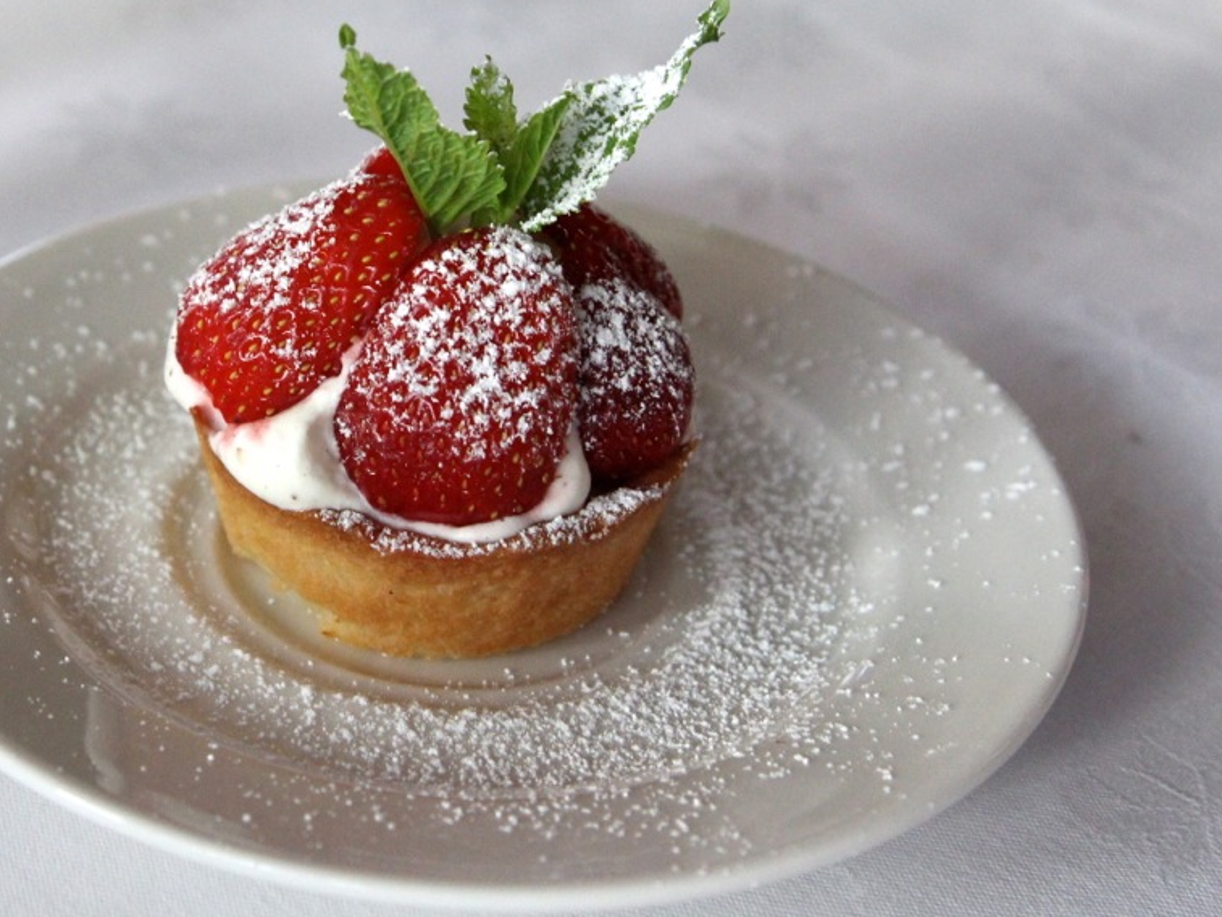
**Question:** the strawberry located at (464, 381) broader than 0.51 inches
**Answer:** Yes.

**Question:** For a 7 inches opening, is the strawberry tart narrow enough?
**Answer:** Yes.

